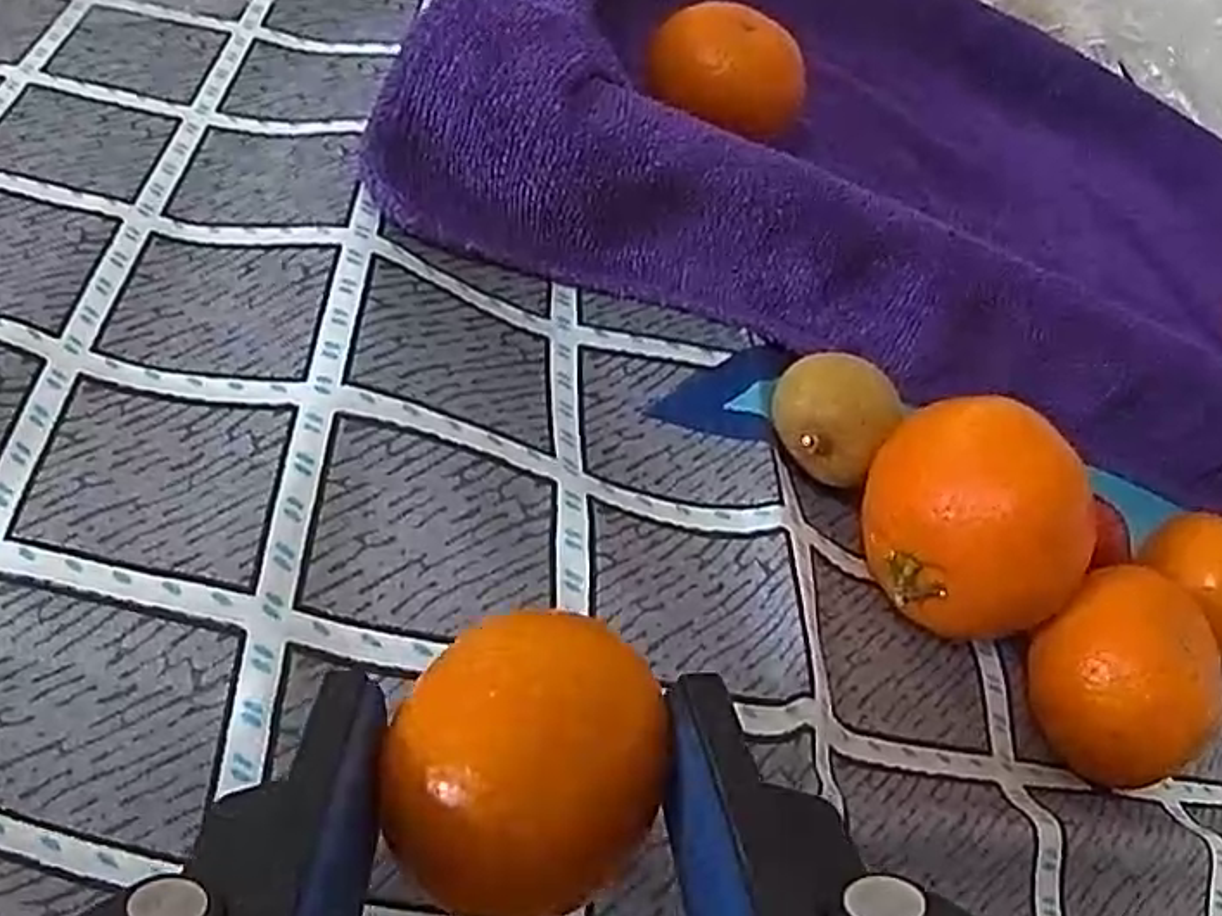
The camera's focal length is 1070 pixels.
Q: Relative to where the purple towel at 1013,156 is, is the orange at 522,764 closer to the lens or farther from it?
A: Closer
Q: which direction does the purple towel at 1013,156 need to be dragged to reach the orange at 522,764, right or left?
A: Left
Q: Would you say the orange at 522,764 is narrower than 21 mm?
A: No
Q: To get to the orange at 522,764, what vertical direction in the photo does the purple towel at 1013,156 need to move in?
A: Down
